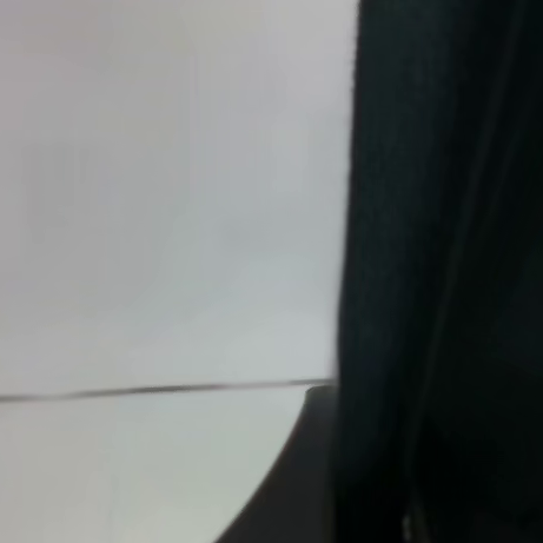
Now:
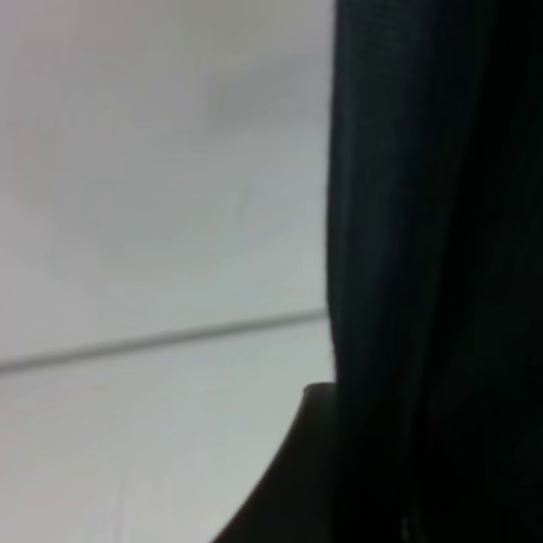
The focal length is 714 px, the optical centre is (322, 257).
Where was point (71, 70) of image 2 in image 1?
[107, 218]
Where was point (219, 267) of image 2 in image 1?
[177, 341]
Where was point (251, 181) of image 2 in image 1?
[196, 287]
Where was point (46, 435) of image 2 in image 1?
[67, 450]
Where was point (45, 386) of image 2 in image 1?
[70, 412]
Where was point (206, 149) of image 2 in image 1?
[172, 265]
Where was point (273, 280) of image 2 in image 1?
[210, 355]
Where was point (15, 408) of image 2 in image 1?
[52, 426]
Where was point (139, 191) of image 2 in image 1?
[135, 287]
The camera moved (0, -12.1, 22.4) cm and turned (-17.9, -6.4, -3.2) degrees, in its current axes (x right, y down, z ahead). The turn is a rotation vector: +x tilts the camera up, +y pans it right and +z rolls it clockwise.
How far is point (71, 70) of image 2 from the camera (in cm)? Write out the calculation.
Match in image 1: (107, 218)
Lens distortion: small
Without the rotation = (107, 218) rotated by (17.9, 6.4, 3.2) degrees = (189, -24)
Shift in x = 189 − 71 = 118 px
Pixels from centre = 189 − 322 = -133 px
Depth = (focal length × move right − pixels from centre × move ahead) ÷ shift = (714 × 0 − (-133) × 22.4) ÷ 118 = (0 − (-2979.2)) ÷ 118 = 2979.2 ÷ 118 = 25.2 cm
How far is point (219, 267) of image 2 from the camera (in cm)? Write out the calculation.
Match in image 1: (177, 341)
Lens distortion: small
Without the rotation = (177, 341) rotated by (17.9, 6.4, 3.2) degrees = (260, 110)
Shift in y = 110 − 267 = -157 px
Pixels from centre = 110 − 257 = -147 px
Depth = (focal length × move down − pixels from centre × move ahead) ÷ shift = (714 × (-12.1) − (-147) × 22.4) ÷ (-157) = (-8639.4 − (-3292.8)) ÷ (-157) = -5346.6 ÷ (-157) = 34.1 cm
